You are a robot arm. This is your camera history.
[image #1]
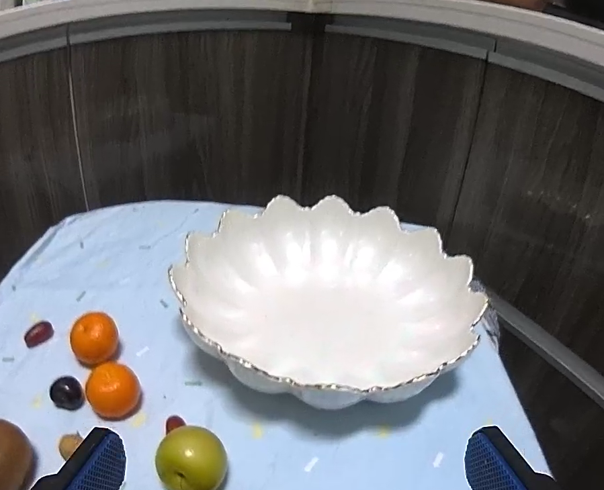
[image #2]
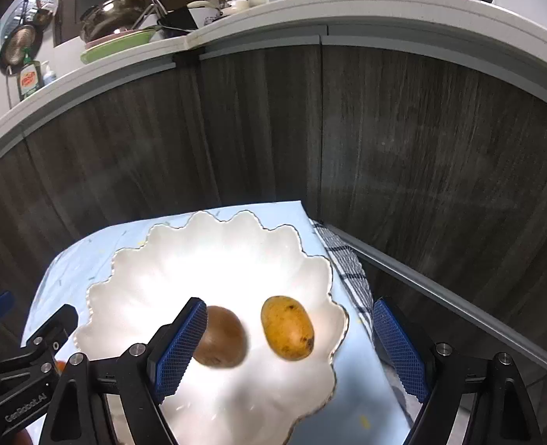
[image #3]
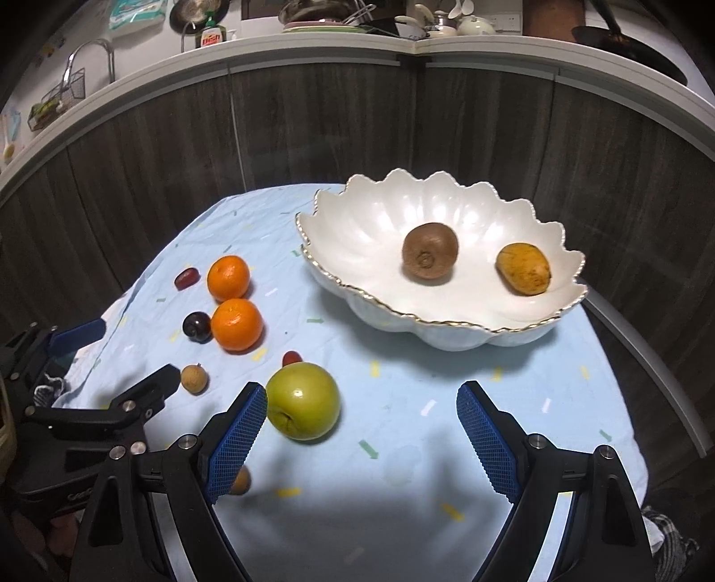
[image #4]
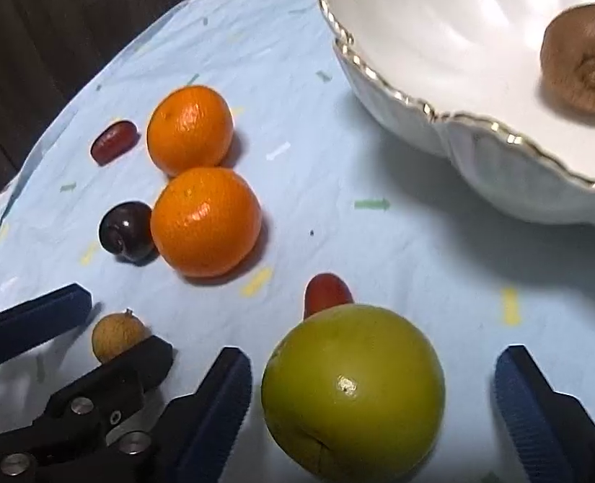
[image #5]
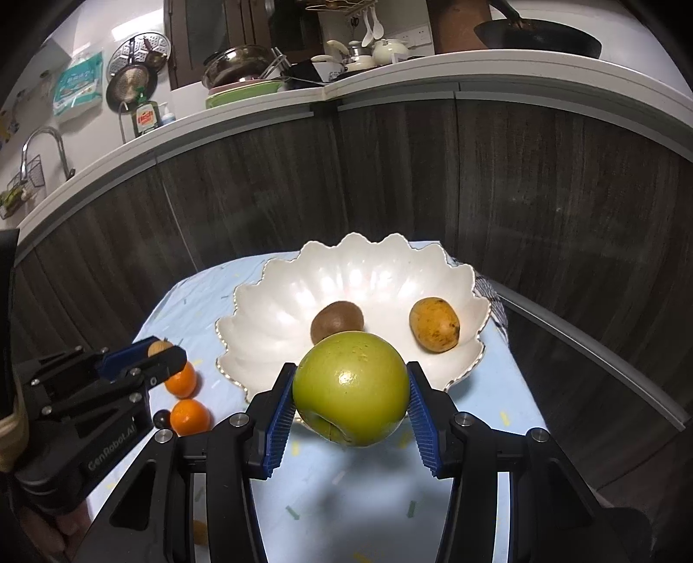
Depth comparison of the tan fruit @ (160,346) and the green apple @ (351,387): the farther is the tan fruit.
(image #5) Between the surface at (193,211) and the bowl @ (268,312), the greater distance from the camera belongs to the surface at (193,211).
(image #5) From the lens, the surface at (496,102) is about 260 mm away.
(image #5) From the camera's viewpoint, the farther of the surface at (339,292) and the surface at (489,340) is the surface at (339,292).
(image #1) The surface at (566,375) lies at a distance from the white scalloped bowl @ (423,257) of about 275 mm.
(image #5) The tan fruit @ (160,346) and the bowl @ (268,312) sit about 190 mm from each other.
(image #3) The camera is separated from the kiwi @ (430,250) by 239 mm.
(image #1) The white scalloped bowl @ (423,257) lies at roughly 440 mm from the camera.
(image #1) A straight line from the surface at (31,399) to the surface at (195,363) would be 156 mm long.
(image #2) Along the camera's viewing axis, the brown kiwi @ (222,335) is 200 mm out.
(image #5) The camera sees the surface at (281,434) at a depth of 81 mm.
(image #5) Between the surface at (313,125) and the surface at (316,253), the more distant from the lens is the surface at (313,125).
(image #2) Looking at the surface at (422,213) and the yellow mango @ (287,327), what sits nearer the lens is the yellow mango @ (287,327).
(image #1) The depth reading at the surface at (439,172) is 589 mm.
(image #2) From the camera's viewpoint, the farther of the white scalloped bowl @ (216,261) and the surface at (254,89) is the surface at (254,89).
